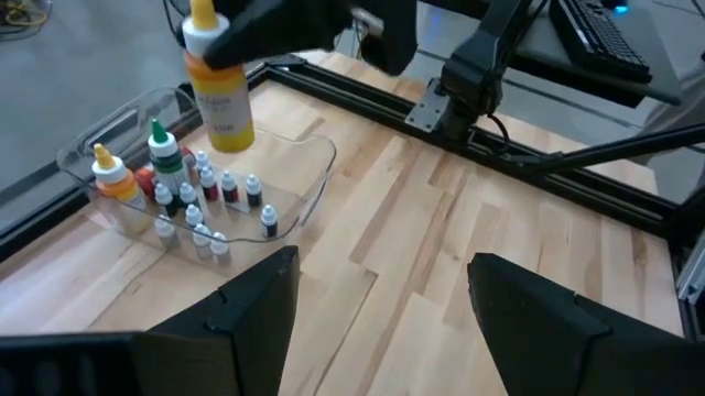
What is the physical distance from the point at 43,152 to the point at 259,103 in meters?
1.62

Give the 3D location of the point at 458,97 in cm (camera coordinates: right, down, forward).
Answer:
(16.0, -16.2, 55.3)

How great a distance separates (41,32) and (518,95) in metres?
3.19

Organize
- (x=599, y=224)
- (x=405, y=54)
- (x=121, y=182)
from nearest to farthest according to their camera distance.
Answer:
(x=405, y=54) < (x=121, y=182) < (x=599, y=224)

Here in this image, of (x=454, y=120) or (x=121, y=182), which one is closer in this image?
(x=121, y=182)

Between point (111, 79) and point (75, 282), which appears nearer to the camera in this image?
point (75, 282)

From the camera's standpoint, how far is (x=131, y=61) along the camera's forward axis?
221.2 centimetres

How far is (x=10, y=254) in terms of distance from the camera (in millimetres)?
382

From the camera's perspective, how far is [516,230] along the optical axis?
0.51 meters

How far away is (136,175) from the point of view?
17.35 inches

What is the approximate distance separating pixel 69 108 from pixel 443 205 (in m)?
2.16

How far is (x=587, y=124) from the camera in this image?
90.90 inches

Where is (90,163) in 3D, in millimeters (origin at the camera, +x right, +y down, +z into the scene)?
(-277, -40, 370)

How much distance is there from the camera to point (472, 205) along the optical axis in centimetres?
53.0

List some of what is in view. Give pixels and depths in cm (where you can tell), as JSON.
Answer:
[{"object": "yellow food coloring bottle", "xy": [221, 98], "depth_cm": 23.9}, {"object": "clear bin", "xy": [315, 180]}]

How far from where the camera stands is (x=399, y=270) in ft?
1.44

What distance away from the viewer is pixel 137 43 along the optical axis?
235.4cm

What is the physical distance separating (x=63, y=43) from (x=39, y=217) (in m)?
2.57
